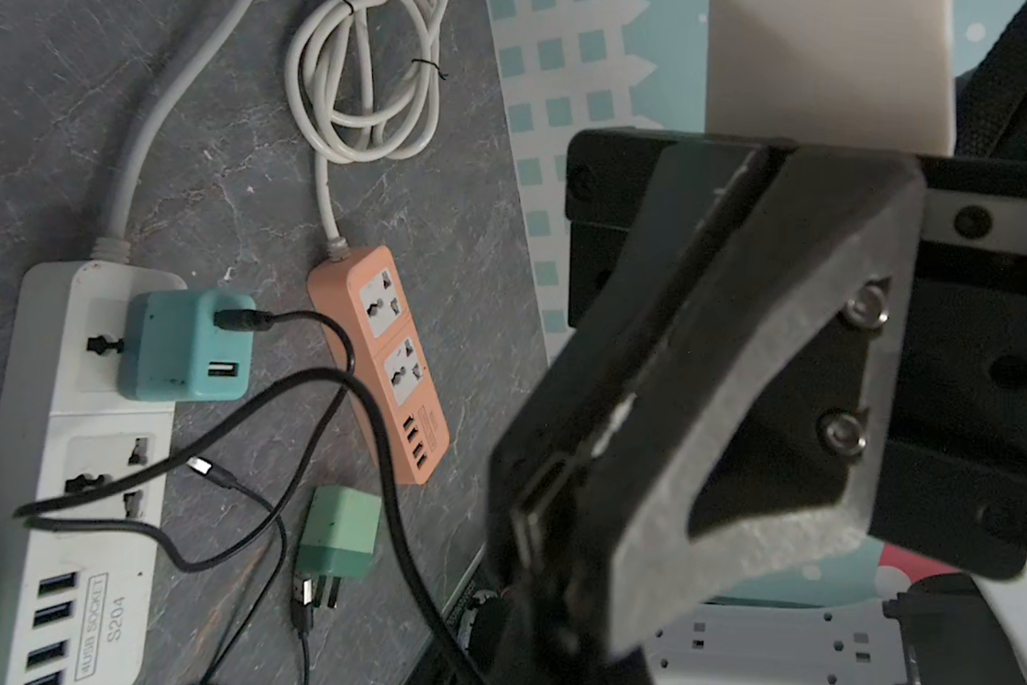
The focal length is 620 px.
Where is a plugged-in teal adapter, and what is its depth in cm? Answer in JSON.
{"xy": [185, 362], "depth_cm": 23.0}
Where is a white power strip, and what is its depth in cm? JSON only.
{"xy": [69, 583], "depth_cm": 22.6}
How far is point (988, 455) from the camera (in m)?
0.113
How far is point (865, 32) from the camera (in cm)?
11.1
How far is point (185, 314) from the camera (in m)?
0.235
